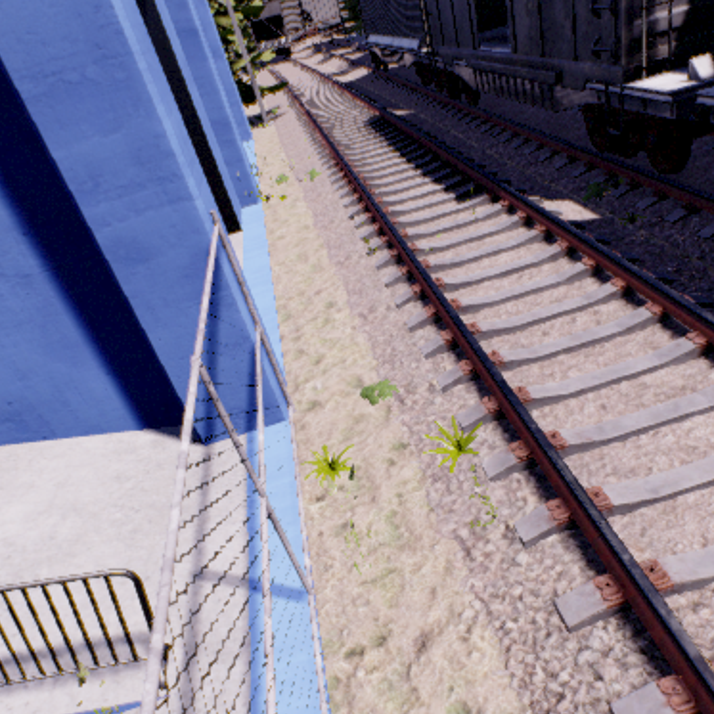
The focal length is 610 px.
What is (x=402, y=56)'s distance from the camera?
79.6 feet

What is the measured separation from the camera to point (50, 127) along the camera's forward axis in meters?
5.27

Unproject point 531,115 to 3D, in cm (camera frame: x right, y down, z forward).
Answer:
(449, -597, 1610)

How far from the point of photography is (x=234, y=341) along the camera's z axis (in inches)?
246

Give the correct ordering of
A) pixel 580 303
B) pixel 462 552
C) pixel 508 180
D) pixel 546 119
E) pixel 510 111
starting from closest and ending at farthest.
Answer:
pixel 462 552
pixel 580 303
pixel 508 180
pixel 546 119
pixel 510 111

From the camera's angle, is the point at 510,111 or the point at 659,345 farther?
the point at 510,111

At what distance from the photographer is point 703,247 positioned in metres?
7.68

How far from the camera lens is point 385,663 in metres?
3.83

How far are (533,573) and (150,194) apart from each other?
437 centimetres

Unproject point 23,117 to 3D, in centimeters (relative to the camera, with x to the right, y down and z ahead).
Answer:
(-273, -193, 567)

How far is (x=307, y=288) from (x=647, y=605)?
25.0ft

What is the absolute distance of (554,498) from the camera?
4.55 m

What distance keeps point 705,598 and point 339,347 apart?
17.5 feet

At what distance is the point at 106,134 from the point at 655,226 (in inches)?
276

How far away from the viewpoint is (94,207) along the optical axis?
5.56 m

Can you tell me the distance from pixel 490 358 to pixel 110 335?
390cm

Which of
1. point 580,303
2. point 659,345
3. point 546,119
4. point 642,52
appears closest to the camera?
point 659,345

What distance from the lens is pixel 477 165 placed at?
514 inches

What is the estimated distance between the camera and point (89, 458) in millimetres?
6610

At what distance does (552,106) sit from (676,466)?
31.6 ft

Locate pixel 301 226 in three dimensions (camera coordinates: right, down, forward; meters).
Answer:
(-1.07, -2.56, 13.18)

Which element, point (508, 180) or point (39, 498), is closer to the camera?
point (39, 498)

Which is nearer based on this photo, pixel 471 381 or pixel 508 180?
pixel 471 381
